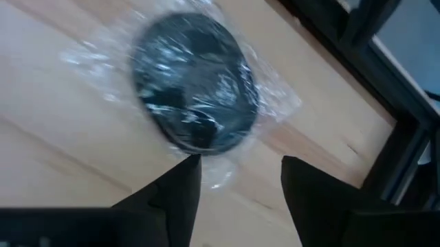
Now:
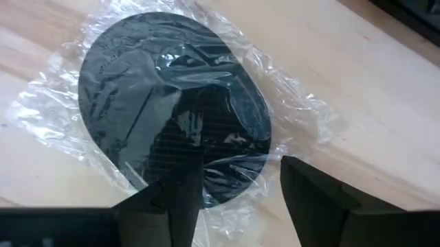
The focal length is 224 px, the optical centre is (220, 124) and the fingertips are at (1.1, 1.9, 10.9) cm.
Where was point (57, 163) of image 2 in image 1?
[95, 106]
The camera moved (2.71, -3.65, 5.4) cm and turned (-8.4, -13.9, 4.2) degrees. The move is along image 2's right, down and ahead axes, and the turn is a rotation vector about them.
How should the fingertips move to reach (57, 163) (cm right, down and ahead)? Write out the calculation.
Match in image 1: (95, 106)
Lens distortion: small
Without the rotation = (95, 106) rotated by (8.4, 13.9, -4.2) degrees = (155, 82)
Shift in x = 155 - 57 = 98 px
Pixels from centre = 155 - 220 = -65 px
Depth = (focal length * move right - pixels from centre * move ahead) / shift = (224 * 2.71 - (-65) * 5.4) / 98 = (607.04 - (-351)) / 98 = 958.04 / 98 = 9.8 cm
Right of the camera = (x - centre x) * depth / focal length = (57 - 220) * 9.8 / 224 = -7.1 cm
Down from the camera = (y - centre y) * depth / focal length = (163 - 124) * 9.8 / 224 = 1.7 cm
From the fingertips = (right, down, depth) - fingertips = (-7.1, 1.7, 9.8) - (1.1, 1.9, 10.9) = (-8.2, -0.2, -1.1) cm
Between the fingers? no
